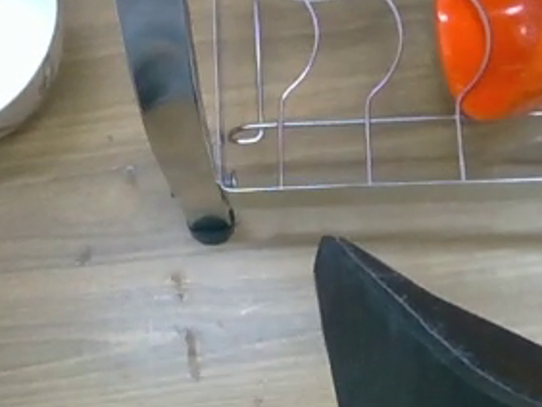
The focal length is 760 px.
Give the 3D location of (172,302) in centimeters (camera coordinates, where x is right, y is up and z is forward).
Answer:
(-4.9, -4.8, 36.6)

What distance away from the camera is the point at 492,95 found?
1.050ft

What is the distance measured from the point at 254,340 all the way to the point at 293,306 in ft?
0.08

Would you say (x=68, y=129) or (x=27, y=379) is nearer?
(x=27, y=379)

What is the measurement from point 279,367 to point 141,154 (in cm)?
12.6

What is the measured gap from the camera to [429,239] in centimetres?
37.1

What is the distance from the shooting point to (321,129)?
1.267 ft

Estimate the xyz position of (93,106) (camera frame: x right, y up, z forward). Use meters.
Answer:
(-0.095, 0.052, 0.393)

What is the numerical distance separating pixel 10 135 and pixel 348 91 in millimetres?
180

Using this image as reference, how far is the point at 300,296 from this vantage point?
0.37 metres

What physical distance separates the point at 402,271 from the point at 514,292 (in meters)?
0.05

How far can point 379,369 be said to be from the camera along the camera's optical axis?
113mm

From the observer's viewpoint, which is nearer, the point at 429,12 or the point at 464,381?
the point at 464,381

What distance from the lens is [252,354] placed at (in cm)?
36.0

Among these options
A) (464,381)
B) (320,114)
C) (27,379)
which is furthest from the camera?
(320,114)

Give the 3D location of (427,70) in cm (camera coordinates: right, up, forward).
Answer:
(7.8, 6.8, 39.2)

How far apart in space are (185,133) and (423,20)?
0.633 feet

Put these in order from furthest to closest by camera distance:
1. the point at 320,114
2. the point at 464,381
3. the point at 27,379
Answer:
1. the point at 320,114
2. the point at 27,379
3. the point at 464,381

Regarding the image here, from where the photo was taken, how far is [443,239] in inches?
14.60

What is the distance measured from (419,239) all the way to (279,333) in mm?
80

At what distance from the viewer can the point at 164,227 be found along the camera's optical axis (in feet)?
1.23

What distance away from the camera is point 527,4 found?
331 mm
